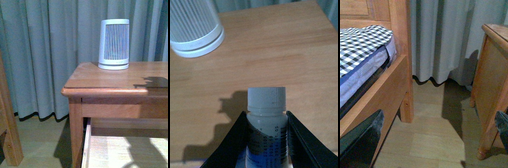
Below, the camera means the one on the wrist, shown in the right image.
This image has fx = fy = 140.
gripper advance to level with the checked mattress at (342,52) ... 0.20 m
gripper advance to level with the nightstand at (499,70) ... 0.34 m
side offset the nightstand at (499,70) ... right: 0.23 m
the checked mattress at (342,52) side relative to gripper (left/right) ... left
